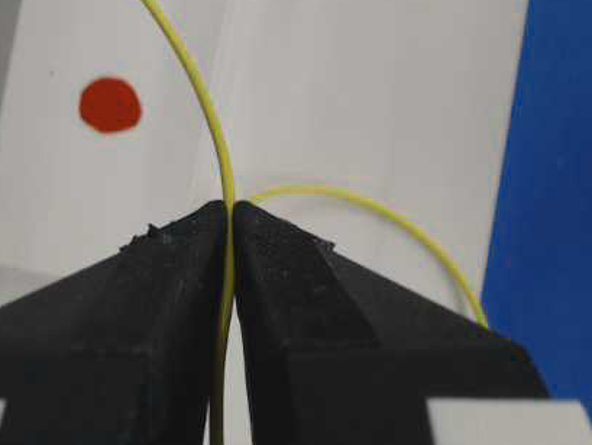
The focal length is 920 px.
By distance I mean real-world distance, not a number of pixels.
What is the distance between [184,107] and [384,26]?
0.223 feet

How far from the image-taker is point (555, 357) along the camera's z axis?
0.282 metres

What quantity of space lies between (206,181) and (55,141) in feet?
0.147

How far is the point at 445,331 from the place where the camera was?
0.086 meters

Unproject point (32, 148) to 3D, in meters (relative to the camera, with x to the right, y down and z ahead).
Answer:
(-0.070, -0.020, 0.241)

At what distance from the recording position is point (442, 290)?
0.276m

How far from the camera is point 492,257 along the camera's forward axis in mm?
280

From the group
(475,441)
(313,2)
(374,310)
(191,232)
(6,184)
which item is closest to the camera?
(475,441)

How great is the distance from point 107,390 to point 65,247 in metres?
0.176

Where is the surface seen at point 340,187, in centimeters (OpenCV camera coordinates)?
(1.3, -1.0, 27.1)

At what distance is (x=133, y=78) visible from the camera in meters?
0.242

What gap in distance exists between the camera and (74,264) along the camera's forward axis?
0.241 m

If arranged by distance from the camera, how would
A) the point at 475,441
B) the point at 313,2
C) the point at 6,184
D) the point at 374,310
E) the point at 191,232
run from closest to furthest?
the point at 475,441, the point at 374,310, the point at 191,232, the point at 6,184, the point at 313,2

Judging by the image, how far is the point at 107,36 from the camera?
0.242 meters

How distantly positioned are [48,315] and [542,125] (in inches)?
8.70

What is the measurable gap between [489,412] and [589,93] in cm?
23.0

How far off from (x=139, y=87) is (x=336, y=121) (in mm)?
61

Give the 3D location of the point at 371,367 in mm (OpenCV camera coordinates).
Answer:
(6, 12, 77)

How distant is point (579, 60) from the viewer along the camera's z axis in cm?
28.3

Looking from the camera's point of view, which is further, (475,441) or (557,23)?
(557,23)

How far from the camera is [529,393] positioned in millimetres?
74

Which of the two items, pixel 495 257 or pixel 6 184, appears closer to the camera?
pixel 6 184

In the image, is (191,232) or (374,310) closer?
(374,310)
